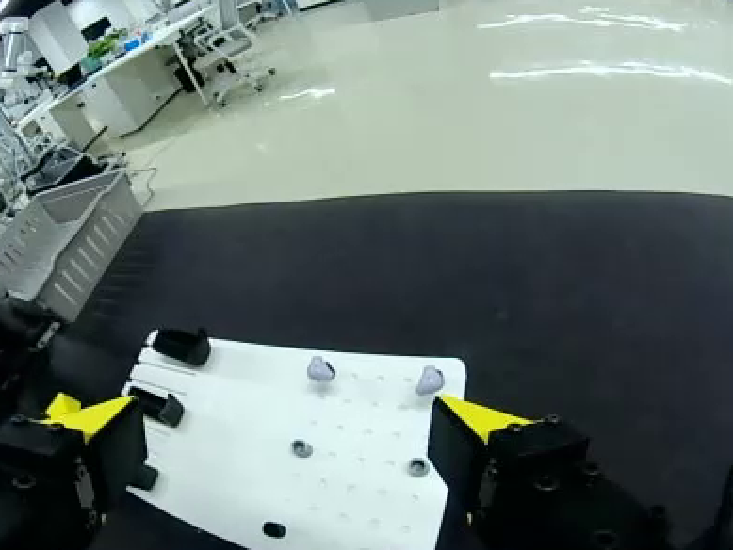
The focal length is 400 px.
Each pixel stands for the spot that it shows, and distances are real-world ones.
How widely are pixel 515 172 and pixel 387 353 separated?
1.424 metres

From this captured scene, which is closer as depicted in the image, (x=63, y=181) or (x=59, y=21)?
(x=63, y=181)

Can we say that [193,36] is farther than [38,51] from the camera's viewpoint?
No

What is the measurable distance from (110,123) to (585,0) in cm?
479.0

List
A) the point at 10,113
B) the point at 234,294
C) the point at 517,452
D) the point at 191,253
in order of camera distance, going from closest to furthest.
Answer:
the point at 517,452 < the point at 234,294 < the point at 191,253 < the point at 10,113

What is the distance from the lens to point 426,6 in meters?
3.051

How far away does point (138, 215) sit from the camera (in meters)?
0.525

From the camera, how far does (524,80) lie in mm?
1949

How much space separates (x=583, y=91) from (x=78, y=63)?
14.188 ft

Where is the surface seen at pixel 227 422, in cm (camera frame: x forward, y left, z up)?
(27.8, 10.3, -11.5)

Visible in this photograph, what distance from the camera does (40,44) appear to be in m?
3.450

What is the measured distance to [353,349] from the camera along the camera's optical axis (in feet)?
0.989

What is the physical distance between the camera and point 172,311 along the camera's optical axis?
0.380m

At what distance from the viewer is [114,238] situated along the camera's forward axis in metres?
0.480

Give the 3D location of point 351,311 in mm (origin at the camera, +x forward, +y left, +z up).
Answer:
(325, 12, -30)

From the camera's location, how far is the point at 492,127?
68.21 inches

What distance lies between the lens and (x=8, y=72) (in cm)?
148.8

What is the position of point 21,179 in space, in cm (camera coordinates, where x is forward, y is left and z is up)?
(198.1, 240.6, 68.0)

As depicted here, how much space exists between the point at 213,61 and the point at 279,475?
3125 mm

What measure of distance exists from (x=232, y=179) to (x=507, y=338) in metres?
2.015

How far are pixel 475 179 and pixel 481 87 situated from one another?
82.5cm

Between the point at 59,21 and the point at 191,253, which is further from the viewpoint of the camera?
the point at 59,21

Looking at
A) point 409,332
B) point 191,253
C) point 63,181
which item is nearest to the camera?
point 409,332
